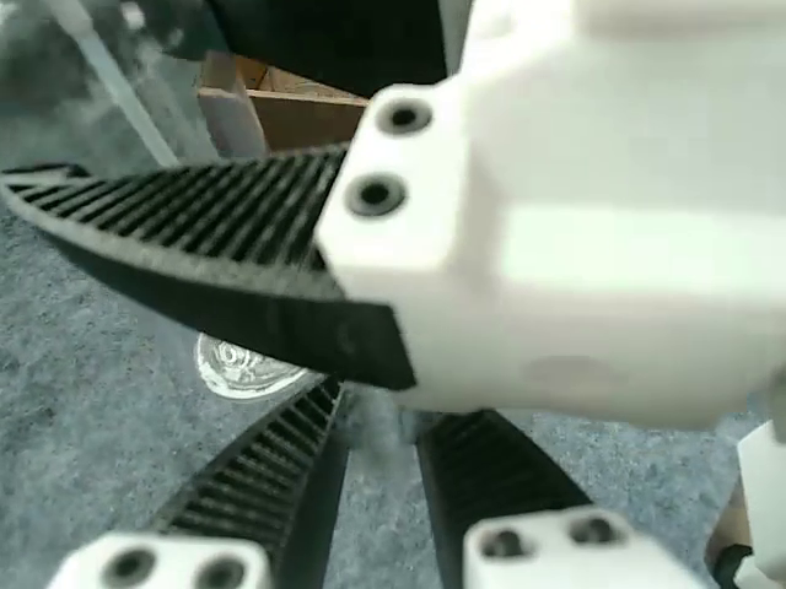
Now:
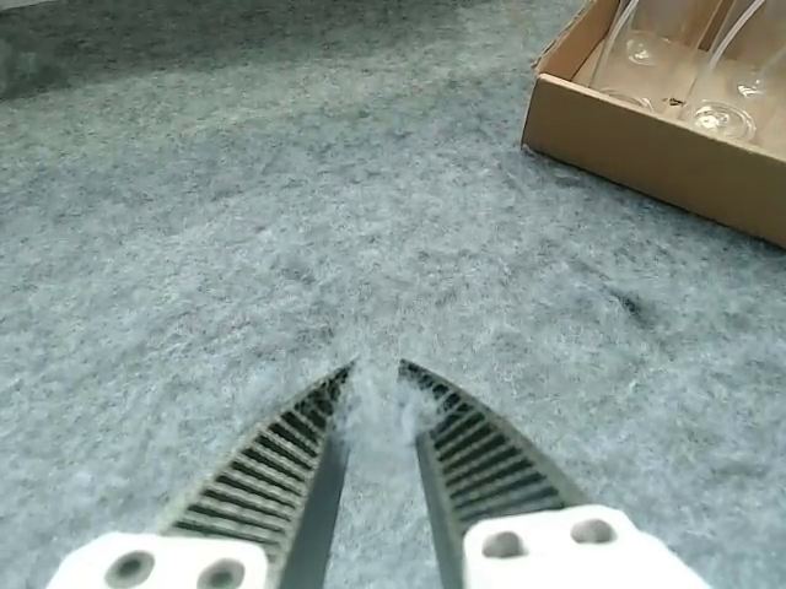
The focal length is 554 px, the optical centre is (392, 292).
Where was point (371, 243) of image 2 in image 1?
[77, 303]
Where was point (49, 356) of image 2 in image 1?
out of view
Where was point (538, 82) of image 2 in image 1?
[200, 96]
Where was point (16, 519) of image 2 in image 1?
out of view
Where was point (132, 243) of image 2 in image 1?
out of view
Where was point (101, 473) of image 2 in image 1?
out of view
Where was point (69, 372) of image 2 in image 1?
out of view
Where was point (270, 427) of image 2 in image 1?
on the gripper
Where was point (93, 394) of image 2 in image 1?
out of view
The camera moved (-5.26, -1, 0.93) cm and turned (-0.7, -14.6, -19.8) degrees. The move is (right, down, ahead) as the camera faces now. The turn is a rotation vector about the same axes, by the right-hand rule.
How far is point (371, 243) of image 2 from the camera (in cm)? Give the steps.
Same point in image 1: (77, 303)
Lens distortion: small
Without the rotation = (77, 303) rotated by (0.7, 14.6, 19.8) degrees = (255, 221)
Parallax in x = 255 − 371 = -116 px
Pixels from centre = 255 − 392 = -137 px
Depth = (focal length × move right − pixels from centre × move ahead) ÷ parallax = (554 × (-5.26) − (-137) × 0.93) ÷ (-116) = (-2914.04 − (-127.41)) ÷ (-116) = -2786.63 ÷ (-116) = 24.0 cm
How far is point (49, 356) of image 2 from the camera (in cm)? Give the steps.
Same point in image 1: out of view, so can't triangulate
Depth by eye ≈ 20.6 cm
